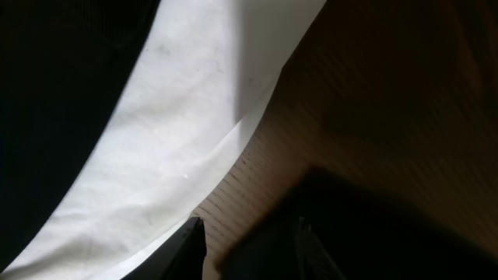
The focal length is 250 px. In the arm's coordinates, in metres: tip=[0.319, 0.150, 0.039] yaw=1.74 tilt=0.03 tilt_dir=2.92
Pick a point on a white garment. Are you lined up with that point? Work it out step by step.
White garment: at (222, 42)
Spot straight below the gripper: (248, 163)
Error right in the image ~ -0.011 m
Error up in the image ~ 0.064 m
Image right, in the arm's axes = (cos(yaw), sin(yaw)) = (cos(1.74), sin(1.74)) = (-0.168, 0.986)
Image up, in the arm's axes = (-sin(yaw), cos(yaw)) = (-0.986, -0.168)
Move = error right * image right + error up * image up = -0.011 * (-0.168, 0.986) + 0.064 * (-0.986, -0.168) = (-0.061, -0.022) m
New position = tip + move = (0.319, 0.150) + (-0.061, -0.022) = (0.258, 0.128) m
Length of the move = sqrt((-0.061)**2 + (-0.022)**2) = 0.065 m
Lined up (within 0.02 m)? 0.065 >= 0.02, so no
